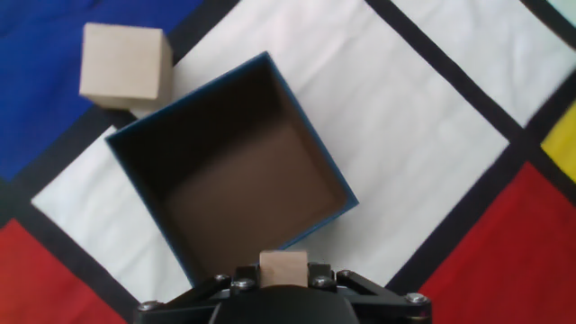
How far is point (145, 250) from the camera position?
37.5 centimetres

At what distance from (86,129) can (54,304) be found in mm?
159

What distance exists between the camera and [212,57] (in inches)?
15.66

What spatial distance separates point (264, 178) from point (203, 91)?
0.107 m

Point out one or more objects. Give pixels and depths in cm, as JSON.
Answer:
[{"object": "pale cube", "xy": [124, 62], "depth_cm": 33.0}, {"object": "small tan cube", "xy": [283, 268], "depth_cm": 14.6}]

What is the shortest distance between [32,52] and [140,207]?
0.174m

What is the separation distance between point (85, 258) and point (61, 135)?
11.4 cm

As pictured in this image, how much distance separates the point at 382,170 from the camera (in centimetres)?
40.9

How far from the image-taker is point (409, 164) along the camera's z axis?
0.413 meters

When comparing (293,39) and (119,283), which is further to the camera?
(293,39)

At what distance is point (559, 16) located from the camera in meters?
0.446

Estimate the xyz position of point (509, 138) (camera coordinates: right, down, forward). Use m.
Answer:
(0.229, -0.021, 0.428)

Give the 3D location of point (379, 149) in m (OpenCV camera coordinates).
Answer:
(0.090, -0.009, 0.411)

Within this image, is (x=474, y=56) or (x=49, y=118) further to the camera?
(x=474, y=56)

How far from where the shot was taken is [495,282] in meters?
0.413

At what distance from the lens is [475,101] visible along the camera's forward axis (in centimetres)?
42.6

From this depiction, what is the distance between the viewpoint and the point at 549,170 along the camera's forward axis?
0.430m
